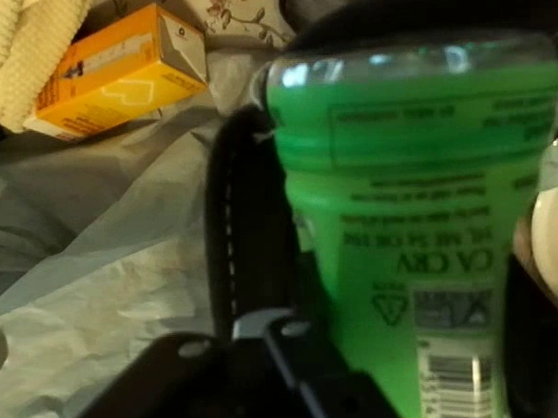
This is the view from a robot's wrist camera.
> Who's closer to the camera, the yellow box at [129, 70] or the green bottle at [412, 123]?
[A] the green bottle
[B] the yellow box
A
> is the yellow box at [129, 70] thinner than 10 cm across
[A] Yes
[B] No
A
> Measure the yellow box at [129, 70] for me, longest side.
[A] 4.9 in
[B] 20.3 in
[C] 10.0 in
A
